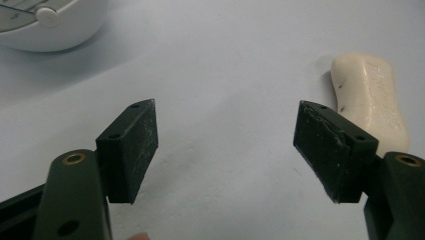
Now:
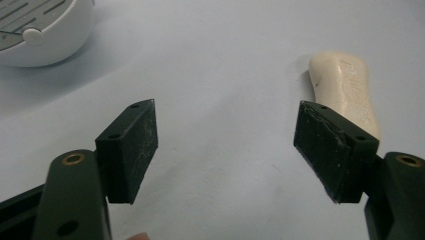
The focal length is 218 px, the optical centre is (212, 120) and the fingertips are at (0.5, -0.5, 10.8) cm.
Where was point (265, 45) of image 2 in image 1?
[285, 44]
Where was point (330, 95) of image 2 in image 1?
[356, 98]
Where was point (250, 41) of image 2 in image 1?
[269, 39]
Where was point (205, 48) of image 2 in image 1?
[223, 43]
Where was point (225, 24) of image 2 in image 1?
[243, 20]
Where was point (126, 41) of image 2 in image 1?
[141, 31]
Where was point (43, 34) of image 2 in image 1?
[58, 15]
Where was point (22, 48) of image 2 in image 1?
[34, 29]
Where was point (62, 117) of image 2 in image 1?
[69, 108]
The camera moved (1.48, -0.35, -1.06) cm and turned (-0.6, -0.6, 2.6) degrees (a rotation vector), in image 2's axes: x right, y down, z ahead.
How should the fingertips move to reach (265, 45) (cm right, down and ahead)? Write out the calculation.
Same point in image 1: (285, 44)
Lens distortion: small
Without the rotation = (285, 44) rotated by (0.6, 0.6, -2.6) degrees = (284, 38)
Shift in x = 284 - 265 = 19 px
Pixels from centre = 284 - 212 = 72 px
Depth = (focal length * move right - pixels from centre * move ahead) / shift = (218 * 1.48 - 72 * (-1.06)) / 19 = (322.64 - (-76.32)) / 19 = 398.96 / 19 = 21.0 cm
Right of the camera = (x - centre x) * depth / focal length = (265 - 212) * 21.0 / 218 = 5.1 cm
Down from the camera = (y - centre y) * depth / focal length = (45 - 120) * 21.0 / 218 = -7.2 cm
Offset = (right, down, depth) - fingertips = (5.1, -7.2, 21.0) - (0.5, -0.5, 10.8) = (4.6, -6.7, 10.2) cm
Would closing now pinch that exact spot? no
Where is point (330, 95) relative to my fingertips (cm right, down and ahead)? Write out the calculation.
Same point in image 1: (356, 98)
Lens distortion: small
Without the rotation = (356, 98) rotated by (0.6, 0.6, -2.6) degrees = (358, 89)
Shift in x = 358 - 330 = 28 px
Pixels from centre = 358 - 212 = 146 px
Depth = (focal length * move right - pixels from centre * move ahead) / shift = (218 * 1.48 - 146 * (-1.06)) / 28 = (322.64 - (-154.76)) / 28 = 477.4 / 28 = 17.1 cm
Right of the camera = (x - centre x) * depth / focal length = (330 - 212) * 17.1 / 218 = 9.3 cm
Down from the camera = (y - centre y) * depth / focal length = (95 - 120) * 17.1 / 218 = -2.0 cm
Offset = (right, down, depth) - fingertips = (9.3, -2.0, 17.1) - (0.5, -0.5, 10.8) = (8.8, -1.5, 6.3) cm
Would closing now pinch that exact spot? no
